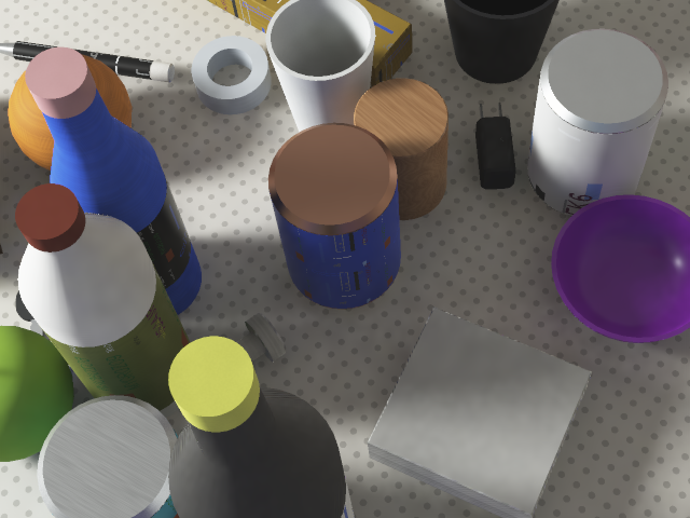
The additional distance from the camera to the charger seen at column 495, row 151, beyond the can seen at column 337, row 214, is 10.9 cm.
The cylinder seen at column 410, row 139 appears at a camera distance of 70.6 cm.
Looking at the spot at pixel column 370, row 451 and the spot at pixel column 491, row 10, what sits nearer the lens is the spot at pixel column 370, row 451.
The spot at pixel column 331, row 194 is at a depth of 65.8 cm.
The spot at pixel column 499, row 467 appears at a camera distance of 66.3 cm.
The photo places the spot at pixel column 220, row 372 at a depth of 40.9 cm.
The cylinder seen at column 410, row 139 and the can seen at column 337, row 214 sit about 8.3 cm from each other.
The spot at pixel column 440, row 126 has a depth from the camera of 70.9 cm.
